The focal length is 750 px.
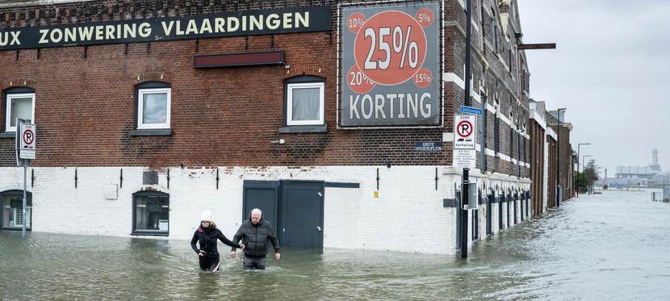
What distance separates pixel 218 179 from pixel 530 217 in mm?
23359

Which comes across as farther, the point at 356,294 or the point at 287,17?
the point at 287,17

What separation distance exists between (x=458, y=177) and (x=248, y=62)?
19.9 feet

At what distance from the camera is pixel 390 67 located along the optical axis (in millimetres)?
18047

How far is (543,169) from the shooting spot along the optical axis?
166 ft

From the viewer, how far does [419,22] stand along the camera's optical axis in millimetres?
17875

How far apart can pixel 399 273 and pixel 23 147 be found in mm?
10548

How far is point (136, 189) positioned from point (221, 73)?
3926mm

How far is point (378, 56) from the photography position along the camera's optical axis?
1814 cm

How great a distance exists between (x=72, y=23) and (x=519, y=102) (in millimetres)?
21345

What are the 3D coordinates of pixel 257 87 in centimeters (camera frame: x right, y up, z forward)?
(-200, 161, 1911)

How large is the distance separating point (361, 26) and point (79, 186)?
898 cm

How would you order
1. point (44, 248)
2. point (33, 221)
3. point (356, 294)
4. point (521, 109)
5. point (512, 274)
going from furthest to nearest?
point (521, 109) > point (33, 221) > point (44, 248) > point (512, 274) > point (356, 294)

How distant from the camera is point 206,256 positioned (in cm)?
1342

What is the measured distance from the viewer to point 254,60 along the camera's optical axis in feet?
62.5

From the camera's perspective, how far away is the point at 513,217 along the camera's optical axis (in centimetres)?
3136

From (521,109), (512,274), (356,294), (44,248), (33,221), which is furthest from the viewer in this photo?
(521,109)

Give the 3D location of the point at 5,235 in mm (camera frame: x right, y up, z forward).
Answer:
(-8892, -2286, 20109)

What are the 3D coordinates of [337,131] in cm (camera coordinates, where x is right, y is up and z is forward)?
(7, 46, 1836)

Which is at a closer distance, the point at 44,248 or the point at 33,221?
the point at 44,248

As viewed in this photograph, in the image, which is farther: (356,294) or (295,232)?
(295,232)

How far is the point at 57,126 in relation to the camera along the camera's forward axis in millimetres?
20828

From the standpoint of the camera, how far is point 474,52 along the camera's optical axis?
21.4 meters
